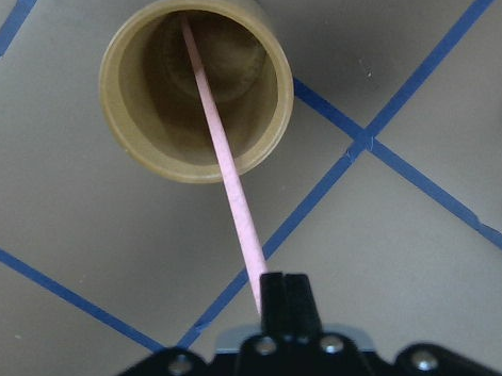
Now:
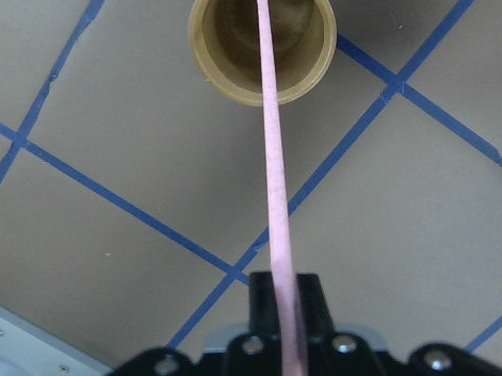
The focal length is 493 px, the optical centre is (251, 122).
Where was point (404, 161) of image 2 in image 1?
[372, 228]
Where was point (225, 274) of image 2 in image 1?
hidden
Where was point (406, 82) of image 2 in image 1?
[375, 138]
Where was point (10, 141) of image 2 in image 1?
out of view
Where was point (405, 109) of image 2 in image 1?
[374, 168]
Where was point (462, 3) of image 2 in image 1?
[439, 50]
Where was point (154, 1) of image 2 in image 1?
[77, 36]
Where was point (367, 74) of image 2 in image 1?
[330, 127]
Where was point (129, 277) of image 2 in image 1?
[45, 363]
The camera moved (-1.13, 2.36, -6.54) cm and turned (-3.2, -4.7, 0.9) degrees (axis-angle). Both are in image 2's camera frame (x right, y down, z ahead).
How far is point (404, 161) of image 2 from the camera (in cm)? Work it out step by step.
Match in image 1: (372, 228)
Lens distortion: small
Without the rotation = (372, 228) rotated by (3.2, 4.7, -0.9) degrees = (416, 199)
Shift in y = 199 - 161 = 38 px
Pixels from centre = 199 - 122 = 77 px
Depth = (focal length * move down - pixels from centre * move ahead) / shift = (493 * 2.36 - 77 * (-6.54)) / 38 = (1163.48 - (-503.58)) / 38 = 1667.06 / 38 = 43.9 cm
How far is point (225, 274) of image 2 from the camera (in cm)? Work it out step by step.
Match in image 1: hidden, so can't triangulate
Depth by eye ~ 48.9 cm
